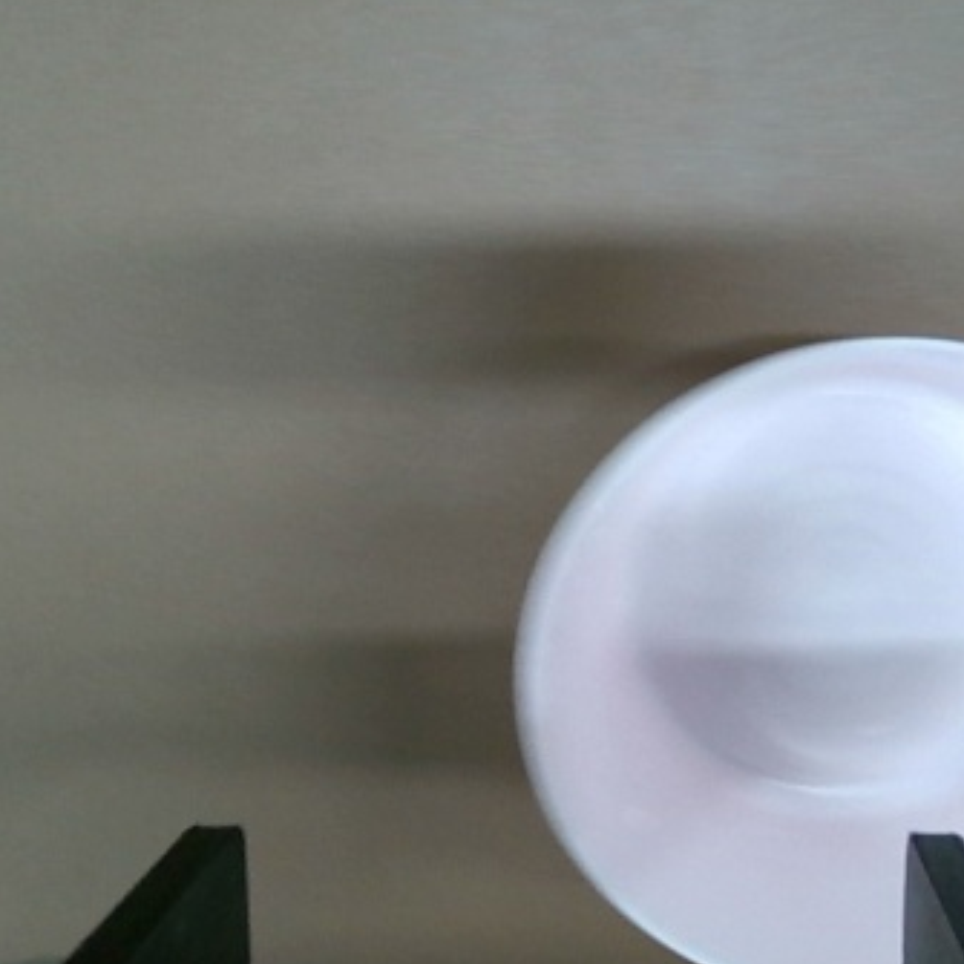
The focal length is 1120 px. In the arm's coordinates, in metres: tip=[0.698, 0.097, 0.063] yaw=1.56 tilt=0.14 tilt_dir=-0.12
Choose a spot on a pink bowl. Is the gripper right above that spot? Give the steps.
Pink bowl: pixel (881, 666)
Going straight down, the gripper lands at: (604, 667)
Offset right in the picture ≈ 0.056 m
Offset up in the picture ≈ -0.001 m
Picture right, in the arm's axes = (cos(yaw), sin(yaw)) = (cos(1.56), sin(1.56)) = (0.011, 1.000)
Picture up, in the arm's axes = (-sin(yaw), cos(yaw)) = (-1.000, 0.011)
Move = offset right · picture right + offset up · picture up = 0.056 · (0.011, 1.000) + (-0.001) · (-1.000, 0.011) = (0.002, 0.056) m
New position = tip + move = (0.698, 0.097) + (0.002, 0.056) = (0.700, 0.153) m
Distance to move = √(0.002² + 0.056²) = 0.056 m
Lined up (within 0.02 m)? 0.056 ≥ 0.02, so no
